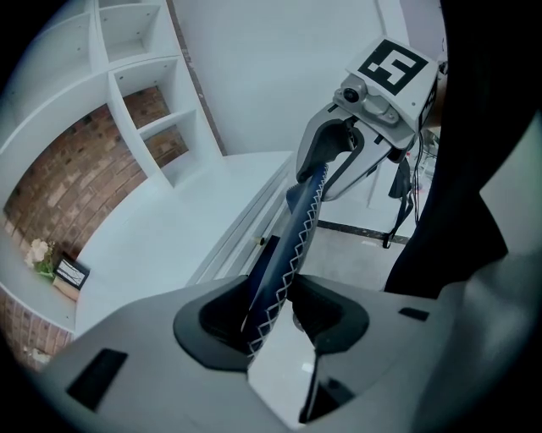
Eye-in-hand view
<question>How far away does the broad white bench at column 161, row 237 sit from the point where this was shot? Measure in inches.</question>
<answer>10</answer>
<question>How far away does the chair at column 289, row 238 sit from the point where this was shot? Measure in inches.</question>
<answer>5</answer>
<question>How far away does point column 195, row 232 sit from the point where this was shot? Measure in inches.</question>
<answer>9</answer>
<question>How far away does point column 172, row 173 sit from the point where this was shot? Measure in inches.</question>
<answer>21</answer>
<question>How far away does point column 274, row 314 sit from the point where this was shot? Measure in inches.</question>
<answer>3</answer>
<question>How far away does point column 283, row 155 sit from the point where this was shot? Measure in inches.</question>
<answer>16</answer>
